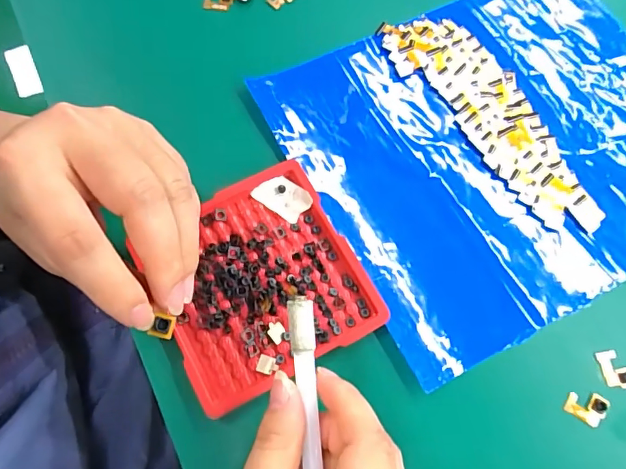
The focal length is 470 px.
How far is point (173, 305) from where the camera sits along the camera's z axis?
175mm

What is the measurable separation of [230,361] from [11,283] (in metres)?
0.147

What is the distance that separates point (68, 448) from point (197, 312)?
0.366 feet

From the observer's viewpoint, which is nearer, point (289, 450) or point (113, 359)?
point (289, 450)

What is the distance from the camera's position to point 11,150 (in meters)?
0.152

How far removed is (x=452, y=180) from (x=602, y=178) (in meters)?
0.084

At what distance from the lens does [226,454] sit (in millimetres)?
221

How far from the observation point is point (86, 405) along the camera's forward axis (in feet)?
0.916

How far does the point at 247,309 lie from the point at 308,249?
0.045 m

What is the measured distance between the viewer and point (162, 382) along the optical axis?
0.223 m

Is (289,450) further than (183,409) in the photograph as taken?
No

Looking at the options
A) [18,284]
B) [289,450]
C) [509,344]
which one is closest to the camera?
[289,450]

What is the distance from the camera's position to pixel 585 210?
0.268 m

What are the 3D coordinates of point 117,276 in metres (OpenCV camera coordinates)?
(-0.065, 0.014, 0.155)

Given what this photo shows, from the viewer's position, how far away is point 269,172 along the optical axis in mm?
257

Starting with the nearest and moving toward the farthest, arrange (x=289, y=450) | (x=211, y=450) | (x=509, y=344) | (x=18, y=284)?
(x=289, y=450) → (x=211, y=450) → (x=509, y=344) → (x=18, y=284)

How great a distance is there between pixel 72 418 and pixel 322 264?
168 millimetres

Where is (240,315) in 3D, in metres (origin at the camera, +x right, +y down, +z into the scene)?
(-0.037, 0.041, 0.236)

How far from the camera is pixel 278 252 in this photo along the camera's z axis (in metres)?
0.250

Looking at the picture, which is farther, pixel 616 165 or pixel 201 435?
pixel 616 165

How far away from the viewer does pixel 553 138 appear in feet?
0.923

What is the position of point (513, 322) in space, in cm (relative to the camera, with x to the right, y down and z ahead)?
(10.2, 4.5, 25.0)

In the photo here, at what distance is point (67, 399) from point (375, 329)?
0.586 feet
